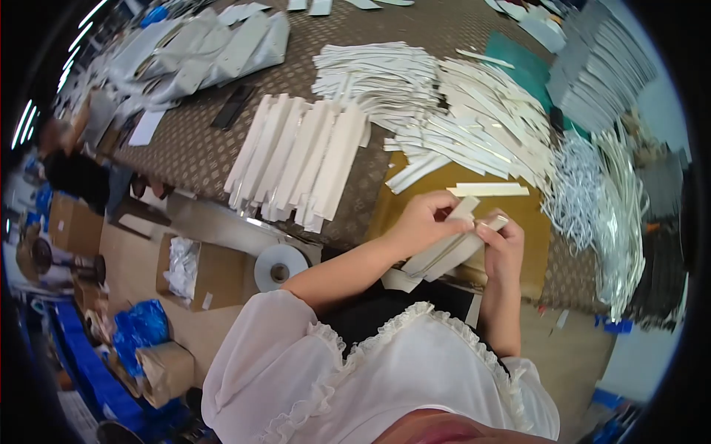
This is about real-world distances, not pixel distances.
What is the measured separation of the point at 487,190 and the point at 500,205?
0.049 metres

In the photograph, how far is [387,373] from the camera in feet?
0.601

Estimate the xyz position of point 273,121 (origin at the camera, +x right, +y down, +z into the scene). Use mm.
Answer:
(-159, -202, 416)

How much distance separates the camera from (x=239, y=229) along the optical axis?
118.2 centimetres

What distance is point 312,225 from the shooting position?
419 mm

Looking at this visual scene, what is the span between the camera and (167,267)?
898 millimetres

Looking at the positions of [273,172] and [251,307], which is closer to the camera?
[251,307]

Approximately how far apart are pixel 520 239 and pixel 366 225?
275 millimetres

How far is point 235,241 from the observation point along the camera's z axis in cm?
118.2

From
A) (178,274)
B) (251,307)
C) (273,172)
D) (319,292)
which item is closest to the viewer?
(251,307)

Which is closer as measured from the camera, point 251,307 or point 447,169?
point 251,307

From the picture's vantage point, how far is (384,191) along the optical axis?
44.1 centimetres

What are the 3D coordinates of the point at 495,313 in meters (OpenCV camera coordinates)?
(0.227, 0.146, 0.283)

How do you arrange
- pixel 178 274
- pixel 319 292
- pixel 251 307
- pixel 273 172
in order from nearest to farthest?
pixel 251 307
pixel 319 292
pixel 273 172
pixel 178 274

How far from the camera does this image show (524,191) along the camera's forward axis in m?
0.420

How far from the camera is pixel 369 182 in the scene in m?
0.451

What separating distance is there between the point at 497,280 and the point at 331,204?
0.315 meters

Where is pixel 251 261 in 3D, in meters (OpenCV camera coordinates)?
(-0.567, 0.233, 1.194)

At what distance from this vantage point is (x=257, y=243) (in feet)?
3.958

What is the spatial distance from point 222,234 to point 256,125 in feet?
3.177

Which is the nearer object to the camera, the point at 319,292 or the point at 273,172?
the point at 319,292

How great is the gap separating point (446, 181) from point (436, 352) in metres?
0.333

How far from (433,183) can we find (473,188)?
0.302 ft
